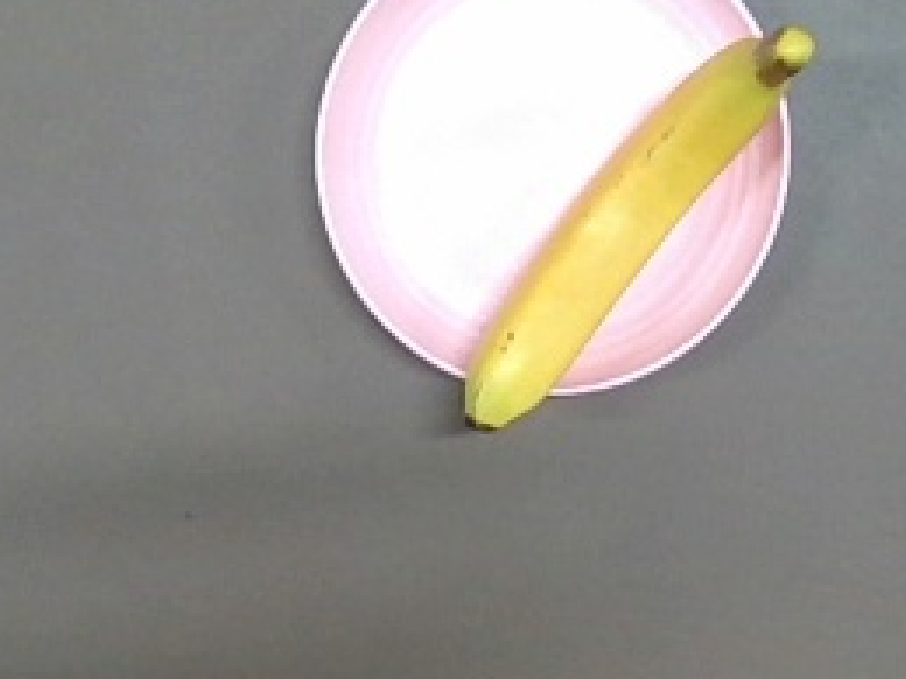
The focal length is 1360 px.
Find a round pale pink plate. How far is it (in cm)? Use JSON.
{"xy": [522, 40], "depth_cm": 56.0}
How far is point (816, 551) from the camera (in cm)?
60.6
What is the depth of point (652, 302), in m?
0.577
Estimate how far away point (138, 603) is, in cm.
62.7
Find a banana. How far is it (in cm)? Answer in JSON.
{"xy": [725, 99], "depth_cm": 51.7}
